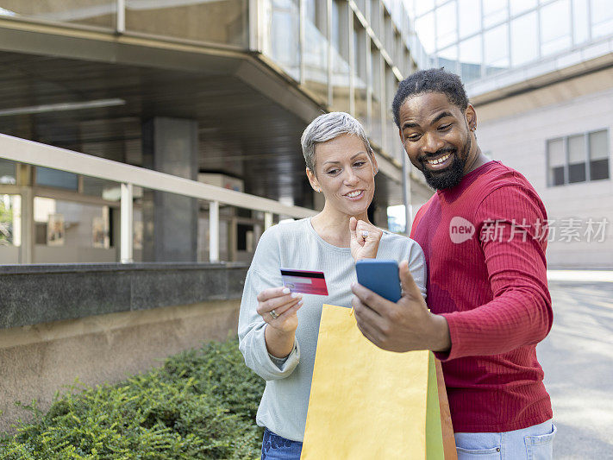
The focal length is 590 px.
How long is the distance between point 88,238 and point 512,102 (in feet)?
112

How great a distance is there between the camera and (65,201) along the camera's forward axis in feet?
26.6

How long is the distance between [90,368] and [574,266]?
32300 mm

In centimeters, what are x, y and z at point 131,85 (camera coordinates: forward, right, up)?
(916, -275, 228)

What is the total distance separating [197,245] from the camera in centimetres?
677

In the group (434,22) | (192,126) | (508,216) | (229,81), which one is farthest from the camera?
(434,22)

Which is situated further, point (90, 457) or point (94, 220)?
point (94, 220)

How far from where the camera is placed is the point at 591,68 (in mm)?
31363

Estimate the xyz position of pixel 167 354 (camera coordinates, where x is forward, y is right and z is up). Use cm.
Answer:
(572, -136, -122)

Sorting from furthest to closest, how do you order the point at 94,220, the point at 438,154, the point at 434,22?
the point at 434,22
the point at 94,220
the point at 438,154

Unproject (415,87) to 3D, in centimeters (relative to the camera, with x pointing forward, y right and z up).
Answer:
(185, 34, 45)

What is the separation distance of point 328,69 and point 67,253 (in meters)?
8.58

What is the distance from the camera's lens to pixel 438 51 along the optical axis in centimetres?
4086

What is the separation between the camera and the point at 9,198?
5008 mm

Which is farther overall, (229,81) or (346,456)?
(229,81)

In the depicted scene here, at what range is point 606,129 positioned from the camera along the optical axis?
3166 cm

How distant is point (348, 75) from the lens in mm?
14858

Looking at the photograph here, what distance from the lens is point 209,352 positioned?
5835mm

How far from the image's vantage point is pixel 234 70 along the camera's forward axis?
8958mm

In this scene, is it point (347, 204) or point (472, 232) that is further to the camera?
point (347, 204)

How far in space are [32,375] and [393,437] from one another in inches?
126

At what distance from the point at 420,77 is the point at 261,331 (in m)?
0.95

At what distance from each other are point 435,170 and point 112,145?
38.2ft
